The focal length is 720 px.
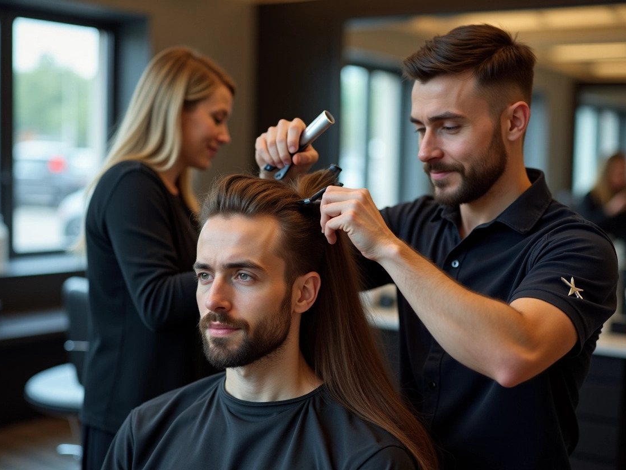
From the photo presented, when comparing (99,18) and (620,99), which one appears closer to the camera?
(99,18)

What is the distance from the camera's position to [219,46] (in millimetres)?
4743

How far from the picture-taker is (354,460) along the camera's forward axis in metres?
1.40

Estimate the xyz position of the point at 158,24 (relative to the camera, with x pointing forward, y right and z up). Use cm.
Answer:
(440, -94, 129)

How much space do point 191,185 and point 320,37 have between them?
2627 millimetres

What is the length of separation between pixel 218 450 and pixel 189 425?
0.11 metres

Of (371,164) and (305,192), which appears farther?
(371,164)

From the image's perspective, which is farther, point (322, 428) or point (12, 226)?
point (12, 226)

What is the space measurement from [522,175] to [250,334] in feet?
2.36

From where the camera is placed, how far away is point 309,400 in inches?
61.7

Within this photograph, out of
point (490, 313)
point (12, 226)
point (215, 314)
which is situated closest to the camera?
point (490, 313)

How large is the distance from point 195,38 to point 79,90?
2.65ft

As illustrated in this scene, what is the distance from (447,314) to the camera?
1.22m

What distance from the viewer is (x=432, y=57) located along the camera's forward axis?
157 cm

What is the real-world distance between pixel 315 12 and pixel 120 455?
356 centimetres

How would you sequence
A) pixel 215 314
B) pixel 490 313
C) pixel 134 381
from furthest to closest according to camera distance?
pixel 134 381, pixel 215 314, pixel 490 313

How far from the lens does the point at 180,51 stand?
2.14m

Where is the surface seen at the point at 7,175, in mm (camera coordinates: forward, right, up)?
(4173, -1771, 341)

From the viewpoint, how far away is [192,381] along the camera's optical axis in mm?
1951

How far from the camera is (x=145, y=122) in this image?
2.09m

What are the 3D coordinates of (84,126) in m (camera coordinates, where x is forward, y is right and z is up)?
(4.63, -1.47, 0.70)

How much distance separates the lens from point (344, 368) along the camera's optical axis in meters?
1.59

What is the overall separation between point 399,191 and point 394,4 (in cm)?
285
